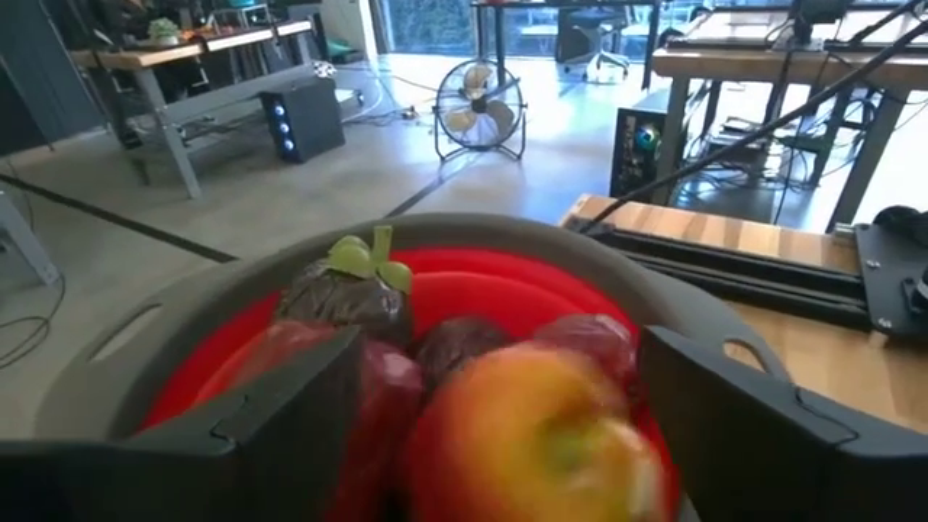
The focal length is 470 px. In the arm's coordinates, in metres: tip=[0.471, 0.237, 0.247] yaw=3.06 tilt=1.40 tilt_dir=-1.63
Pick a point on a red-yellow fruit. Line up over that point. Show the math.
Red-yellow fruit: at (537, 434)
Where the gripper would land: (510, 350)
Error right in the picture ≈ 0.004 m
Error up in the picture ≈ -0.021 m
Picture right, in the arm's axes = (cos(yaw), sin(yaw)) = (cos(3.06), sin(3.06)) = (-0.997, 0.082)
Picture up, in the arm's axes = (-sin(yaw), cos(yaw)) = (-0.082, -0.997)
Move = error right × picture right + error up × picture up = 0.004 × (-0.997, 0.082) + (-0.021) × (-0.082, -0.997) = (-0.002, 0.021) m
New position = tip + move = (0.471, 0.237) + (-0.002, 0.021) = (0.469, 0.258) m
Distance to move = √((-0.002)² + 0.021²) = 0.021 m
Lined up already (within 0.02 m)? 0.021 ≥ 0.02, so no
